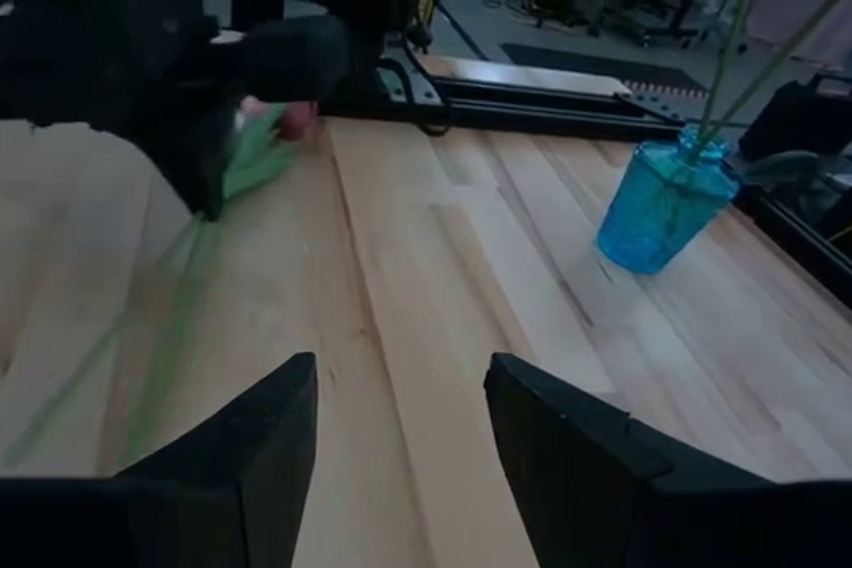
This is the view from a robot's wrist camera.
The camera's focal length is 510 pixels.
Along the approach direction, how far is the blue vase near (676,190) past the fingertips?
About 24 centimeters along the axis.
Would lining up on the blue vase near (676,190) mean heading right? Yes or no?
Yes
